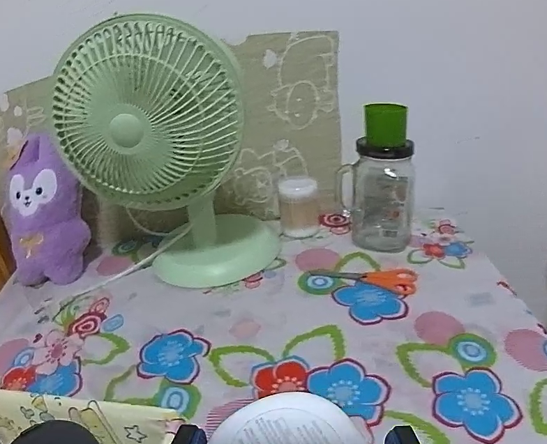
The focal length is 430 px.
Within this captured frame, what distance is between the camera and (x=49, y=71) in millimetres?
555

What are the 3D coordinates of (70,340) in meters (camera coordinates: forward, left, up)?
(0.445, 0.237, -0.125)

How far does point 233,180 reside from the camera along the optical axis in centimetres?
65.4

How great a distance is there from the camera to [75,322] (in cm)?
47.8

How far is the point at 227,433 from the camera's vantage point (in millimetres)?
102

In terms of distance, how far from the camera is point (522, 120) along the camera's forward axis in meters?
0.627

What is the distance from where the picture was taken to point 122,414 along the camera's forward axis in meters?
0.223

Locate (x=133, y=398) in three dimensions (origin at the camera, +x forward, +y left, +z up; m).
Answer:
(0.354, 0.131, -0.155)

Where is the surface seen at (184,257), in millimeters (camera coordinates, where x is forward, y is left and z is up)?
(544, 114, -43)

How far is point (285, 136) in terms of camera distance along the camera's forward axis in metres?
0.631

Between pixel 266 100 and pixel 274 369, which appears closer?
pixel 274 369

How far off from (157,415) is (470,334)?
1.041 feet

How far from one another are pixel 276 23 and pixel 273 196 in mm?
266

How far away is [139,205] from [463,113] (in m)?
0.496

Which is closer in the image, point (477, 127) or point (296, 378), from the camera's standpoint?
point (296, 378)

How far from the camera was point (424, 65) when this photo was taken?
592 mm

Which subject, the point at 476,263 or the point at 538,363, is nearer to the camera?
the point at 538,363

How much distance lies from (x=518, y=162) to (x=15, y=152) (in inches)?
31.77

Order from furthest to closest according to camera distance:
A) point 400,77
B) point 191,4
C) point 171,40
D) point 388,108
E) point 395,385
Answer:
point 400,77 > point 191,4 > point 388,108 > point 171,40 > point 395,385

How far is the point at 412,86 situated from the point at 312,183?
22.0cm

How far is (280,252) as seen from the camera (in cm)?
57.2

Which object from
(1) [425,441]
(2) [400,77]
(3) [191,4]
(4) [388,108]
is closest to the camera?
(1) [425,441]

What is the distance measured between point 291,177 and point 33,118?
0.406 m
